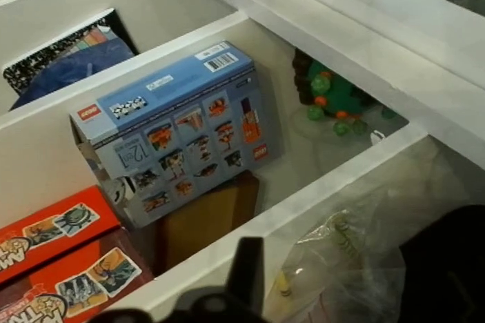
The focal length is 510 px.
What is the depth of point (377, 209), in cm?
42.3
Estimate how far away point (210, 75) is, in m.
0.532
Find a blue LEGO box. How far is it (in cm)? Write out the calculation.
Position in the image: (178, 130)
Edges: (96, 175), (259, 90)
Span in pixels = √((259 - 96)² + (175 - 90)²) = 184 px
Actual span ≈ 19.5 cm
Depth = focal length · actual span / span in pixels = 510 · 19.5 / 184 = 54.0 cm
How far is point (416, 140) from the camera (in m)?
0.411
